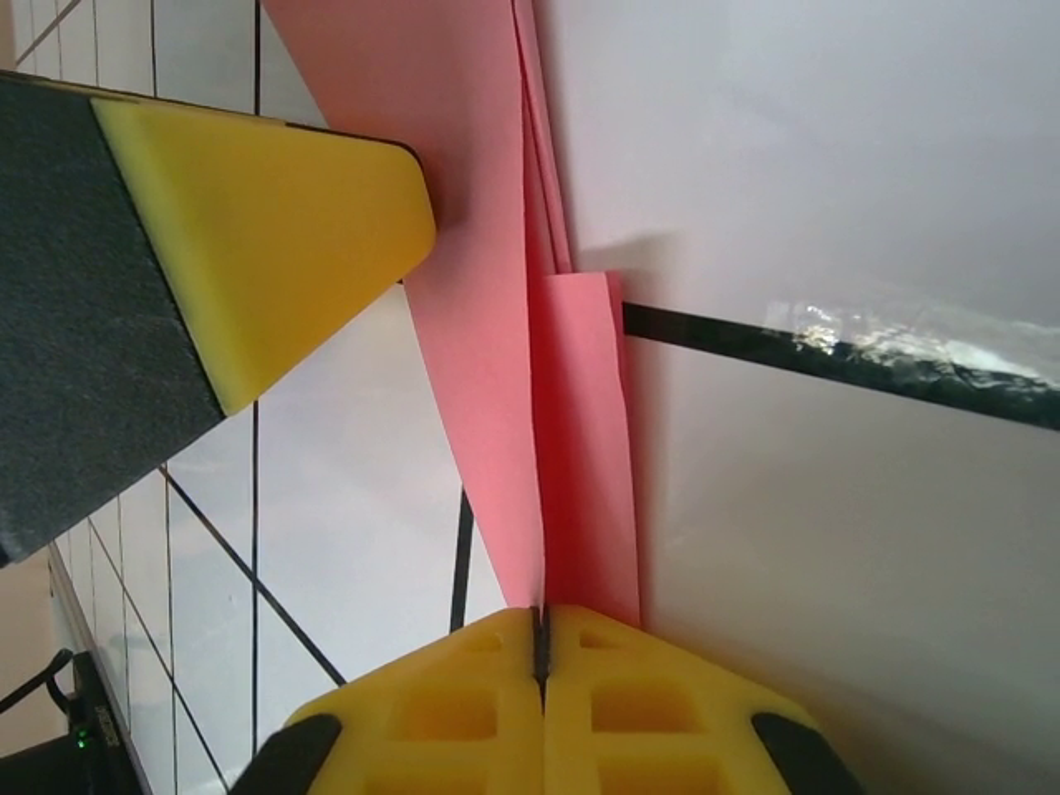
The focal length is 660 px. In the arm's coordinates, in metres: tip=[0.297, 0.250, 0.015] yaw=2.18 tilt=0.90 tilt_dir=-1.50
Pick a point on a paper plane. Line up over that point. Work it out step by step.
Paper plane: at (496, 247)
Spot straight below the gripper: (575, 633)
Gap right in the picture ≈ -0.008 m
Gap up in the picture ≈ 0.057 m
Picture right, in the arm's axes = (cos(yaw), sin(yaw)) = (cos(2.18), sin(2.18)) = (-0.572, 0.820)
Picture up, in the arm's axes = (-sin(yaw), cos(yaw)) = (-0.820, -0.572)
Move = gap right × picture right + gap up × picture up = -0.008 × (-0.572, 0.820) + 0.057 × (-0.820, -0.572) = (-0.042, -0.039) m
New position = tip + move = (0.297, 0.250) + (-0.042, -0.039) = (0.255, 0.211) m
Distance to move = √((-0.042)² + (-0.039)²) = 0.057 m
Lined up before the move (within 0.02 m)? 0.057 ≥ 0.02, so no
